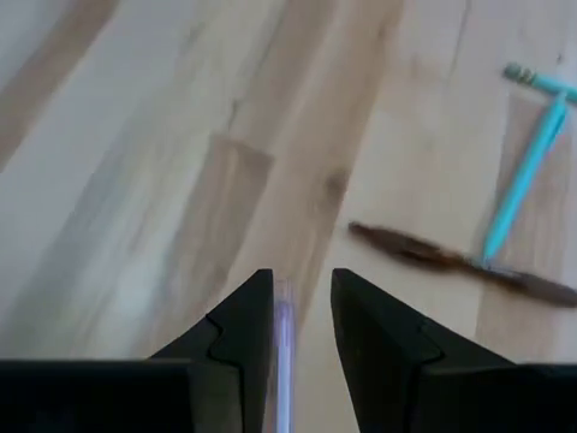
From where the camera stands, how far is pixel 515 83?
278 mm

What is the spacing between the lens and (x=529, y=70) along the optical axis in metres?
0.28

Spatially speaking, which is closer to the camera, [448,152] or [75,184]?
[75,184]

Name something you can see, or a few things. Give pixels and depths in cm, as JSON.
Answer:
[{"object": "pale purple pen", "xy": [283, 331], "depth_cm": 19.1}, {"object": "dark brown pen", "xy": [471, 265], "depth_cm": 21.9}]

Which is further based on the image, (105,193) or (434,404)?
(105,193)

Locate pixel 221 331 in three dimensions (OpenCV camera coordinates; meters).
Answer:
(-0.012, 0.020, 0.068)

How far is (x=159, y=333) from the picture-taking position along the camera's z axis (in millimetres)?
181

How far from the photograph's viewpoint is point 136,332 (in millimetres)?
179

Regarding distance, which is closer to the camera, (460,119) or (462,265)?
(462,265)

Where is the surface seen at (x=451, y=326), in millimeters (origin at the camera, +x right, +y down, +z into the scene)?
(86, 58, 208)

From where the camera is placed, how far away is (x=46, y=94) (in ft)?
0.70

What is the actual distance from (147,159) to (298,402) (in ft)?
0.48

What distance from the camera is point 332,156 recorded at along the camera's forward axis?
231mm

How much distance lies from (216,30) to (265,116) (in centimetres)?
7.0

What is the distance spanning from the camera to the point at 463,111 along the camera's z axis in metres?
0.26

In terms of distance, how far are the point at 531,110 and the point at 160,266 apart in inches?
10.34

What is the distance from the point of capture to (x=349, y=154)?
234 millimetres

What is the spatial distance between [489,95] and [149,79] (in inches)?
8.80
